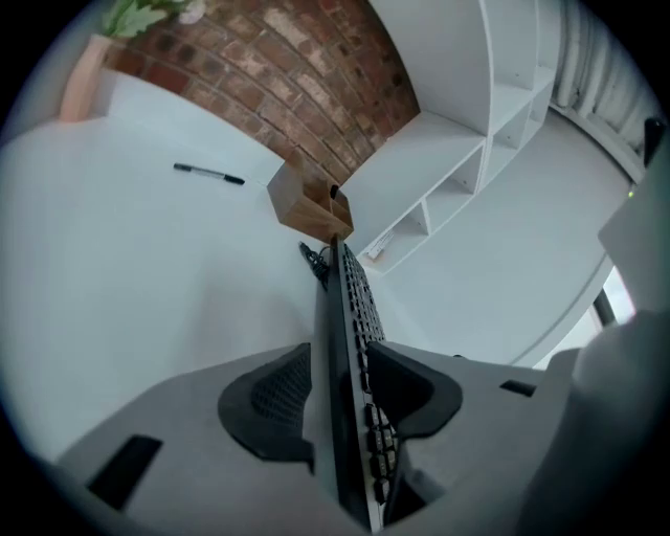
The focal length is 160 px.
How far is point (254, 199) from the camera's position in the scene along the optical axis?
0.283 metres

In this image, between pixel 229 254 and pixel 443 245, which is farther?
pixel 443 245

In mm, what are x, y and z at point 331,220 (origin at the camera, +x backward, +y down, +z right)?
(-348, -105, -10)

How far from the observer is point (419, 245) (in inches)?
22.41

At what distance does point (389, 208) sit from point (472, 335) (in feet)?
1.784

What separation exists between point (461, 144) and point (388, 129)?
278 mm

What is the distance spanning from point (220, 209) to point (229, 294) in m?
0.136

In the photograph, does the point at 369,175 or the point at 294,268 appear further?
the point at 369,175

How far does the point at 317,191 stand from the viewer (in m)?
0.378

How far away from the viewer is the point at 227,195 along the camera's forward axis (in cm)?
22.6

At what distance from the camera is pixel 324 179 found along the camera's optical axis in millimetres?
366

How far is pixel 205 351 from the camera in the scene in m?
0.101

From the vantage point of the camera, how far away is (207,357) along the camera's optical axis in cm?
9.9

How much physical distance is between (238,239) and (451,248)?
0.660 metres

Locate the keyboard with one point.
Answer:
(351, 293)

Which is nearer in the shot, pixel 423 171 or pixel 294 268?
pixel 294 268

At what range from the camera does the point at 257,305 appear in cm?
16.6

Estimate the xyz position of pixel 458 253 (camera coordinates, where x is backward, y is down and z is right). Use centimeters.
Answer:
(-50.8, -4.9, 45.8)
